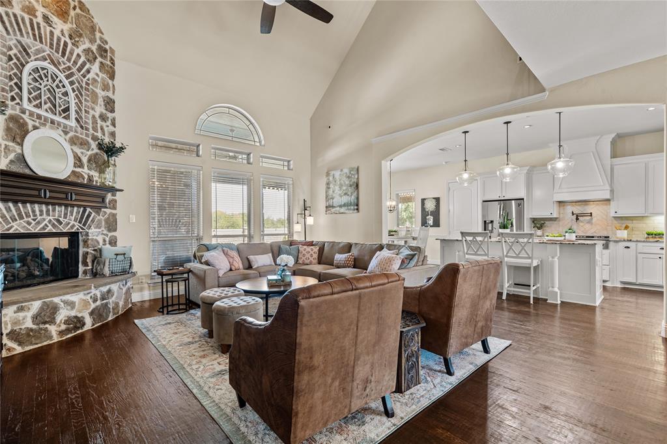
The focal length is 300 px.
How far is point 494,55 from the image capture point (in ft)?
14.5

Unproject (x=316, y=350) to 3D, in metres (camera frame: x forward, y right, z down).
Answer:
(1.44, -0.08, 0.62)

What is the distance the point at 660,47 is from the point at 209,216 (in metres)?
6.59

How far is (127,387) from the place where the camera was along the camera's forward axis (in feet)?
7.49

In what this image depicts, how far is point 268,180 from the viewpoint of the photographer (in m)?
6.75

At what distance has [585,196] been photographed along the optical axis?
6.20 metres

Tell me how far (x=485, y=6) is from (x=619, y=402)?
10.8 ft

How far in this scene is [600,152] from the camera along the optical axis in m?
5.99

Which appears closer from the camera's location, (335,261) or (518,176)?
(335,261)

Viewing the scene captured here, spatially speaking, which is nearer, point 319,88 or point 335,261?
point 335,261

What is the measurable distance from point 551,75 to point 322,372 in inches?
167

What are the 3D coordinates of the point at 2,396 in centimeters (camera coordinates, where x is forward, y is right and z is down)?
(216, -240, 126)

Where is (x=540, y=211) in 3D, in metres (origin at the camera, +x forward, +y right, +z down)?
(7.03, 4.90, -0.25)

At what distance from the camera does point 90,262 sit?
4121 millimetres

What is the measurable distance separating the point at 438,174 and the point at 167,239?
731 cm

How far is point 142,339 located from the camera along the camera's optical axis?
326 cm

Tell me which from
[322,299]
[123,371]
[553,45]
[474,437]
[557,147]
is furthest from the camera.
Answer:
[557,147]

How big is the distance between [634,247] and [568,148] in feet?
7.43

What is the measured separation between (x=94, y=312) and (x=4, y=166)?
1850 mm

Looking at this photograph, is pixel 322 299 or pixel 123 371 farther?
pixel 123 371

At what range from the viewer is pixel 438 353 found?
246 cm

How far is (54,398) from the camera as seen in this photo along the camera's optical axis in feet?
7.02

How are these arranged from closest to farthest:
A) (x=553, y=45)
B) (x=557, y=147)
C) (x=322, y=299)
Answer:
(x=322, y=299) → (x=553, y=45) → (x=557, y=147)
